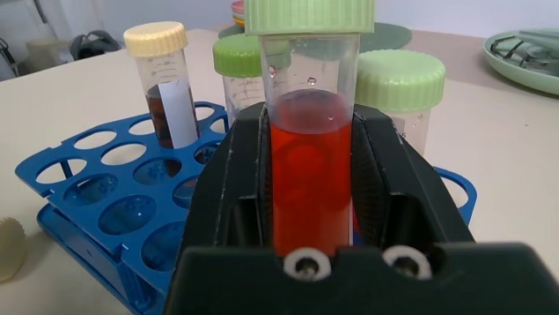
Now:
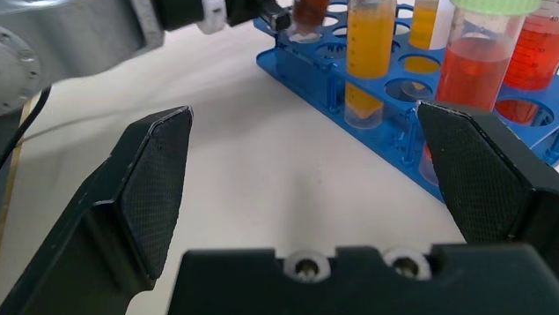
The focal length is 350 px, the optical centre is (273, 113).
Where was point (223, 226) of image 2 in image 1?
out of view
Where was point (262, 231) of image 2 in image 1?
out of view
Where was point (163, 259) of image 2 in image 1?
on the gripper
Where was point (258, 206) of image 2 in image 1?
out of view
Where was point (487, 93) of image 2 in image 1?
hidden
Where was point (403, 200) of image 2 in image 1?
out of view
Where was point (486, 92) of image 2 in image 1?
hidden
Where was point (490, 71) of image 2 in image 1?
hidden
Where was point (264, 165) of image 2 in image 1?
out of view
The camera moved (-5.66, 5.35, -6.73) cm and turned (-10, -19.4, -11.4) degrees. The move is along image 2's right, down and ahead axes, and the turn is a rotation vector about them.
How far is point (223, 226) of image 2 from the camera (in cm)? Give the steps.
Match in image 1: out of view, so can't triangulate
Estimated depth ≈ 19.4 cm
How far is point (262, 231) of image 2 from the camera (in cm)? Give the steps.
Match in image 1: out of view, so can't triangulate
Estimated depth ≈ 19.0 cm
